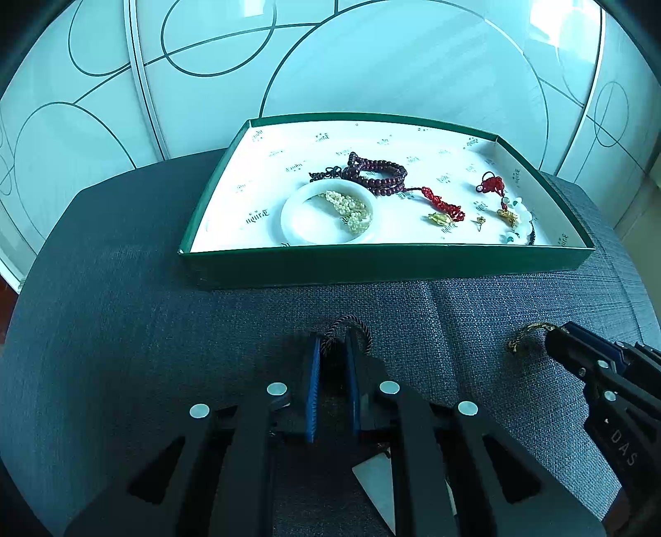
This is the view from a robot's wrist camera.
which one is more distant pixel x=452, y=248 or pixel x=126, y=272
Answer: Pixel x=126, y=272.
For the log: distance between pixel x=126, y=272 and pixel x=452, y=248? Round it.
Answer: 23 centimetres.
Let me know the depth of pixel x=149, y=312. Round it.
Answer: 13 centimetres.
Give me the depth of pixel x=321, y=142. Round it.
Answer: 26 centimetres.
how far pixel x=149, y=312 from pixel x=215, y=109
Round it.
Answer: 28 centimetres.
Quick one: depth of pixel x=185, y=211? Round it.
Answer: 19 centimetres.
Hey, which is nearer the camera, pixel x=215, y=109 or pixel x=167, y=207?
Answer: Pixel x=167, y=207.
